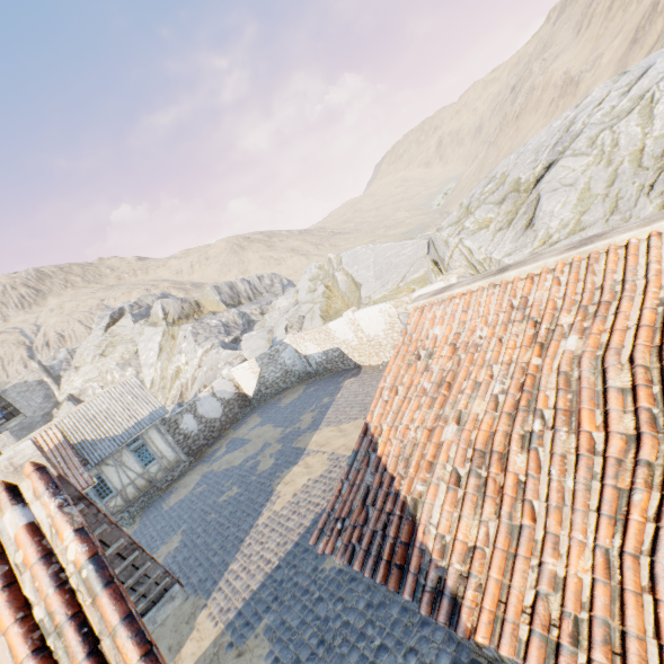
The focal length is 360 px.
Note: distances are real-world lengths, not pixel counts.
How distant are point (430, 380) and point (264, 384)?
858 inches

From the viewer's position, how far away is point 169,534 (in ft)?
47.6

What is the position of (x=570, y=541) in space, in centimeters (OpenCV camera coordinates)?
(175, 154, 266)

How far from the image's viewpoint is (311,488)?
11.8 metres

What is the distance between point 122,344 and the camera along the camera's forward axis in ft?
154

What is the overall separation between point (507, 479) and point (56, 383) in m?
58.0

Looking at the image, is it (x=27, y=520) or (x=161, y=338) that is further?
(x=161, y=338)

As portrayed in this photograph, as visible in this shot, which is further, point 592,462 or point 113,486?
point 113,486

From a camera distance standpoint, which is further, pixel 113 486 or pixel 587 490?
pixel 113 486

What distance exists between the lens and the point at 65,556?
214 centimetres

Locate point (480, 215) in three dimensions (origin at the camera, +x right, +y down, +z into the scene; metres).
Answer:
(5.87, -4.58, 14.44)

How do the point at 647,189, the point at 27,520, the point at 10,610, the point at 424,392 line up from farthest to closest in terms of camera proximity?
the point at 647,189
the point at 424,392
the point at 27,520
the point at 10,610

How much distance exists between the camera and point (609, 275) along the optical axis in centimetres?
395

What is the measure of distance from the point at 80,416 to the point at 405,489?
22310 mm

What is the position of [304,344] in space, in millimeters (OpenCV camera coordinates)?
(-1773, 821, 23323)

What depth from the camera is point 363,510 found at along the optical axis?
4311 mm

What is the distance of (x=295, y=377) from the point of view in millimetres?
25064

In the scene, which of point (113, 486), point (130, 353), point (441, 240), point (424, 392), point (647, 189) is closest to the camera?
point (424, 392)

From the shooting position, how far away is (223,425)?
24.2 metres

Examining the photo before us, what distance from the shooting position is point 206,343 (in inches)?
1353

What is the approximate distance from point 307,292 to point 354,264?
6.86 m

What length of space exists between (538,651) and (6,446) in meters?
56.3

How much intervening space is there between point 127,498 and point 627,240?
2332cm
